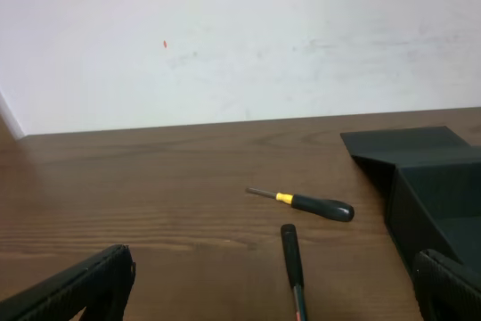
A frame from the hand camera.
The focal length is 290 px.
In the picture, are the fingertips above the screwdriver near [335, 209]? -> No.
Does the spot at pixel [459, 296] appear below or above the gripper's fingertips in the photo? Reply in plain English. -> In the photo, the spot at pixel [459, 296] is below the gripper's fingertips.
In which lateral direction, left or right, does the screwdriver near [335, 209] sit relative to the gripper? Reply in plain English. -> The answer is right.
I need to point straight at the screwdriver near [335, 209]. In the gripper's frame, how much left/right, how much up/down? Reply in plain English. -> You'd move 2.8 inches right and 5.2 inches down.
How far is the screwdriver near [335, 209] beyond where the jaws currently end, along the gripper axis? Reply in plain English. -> Close to 8.4 inches.
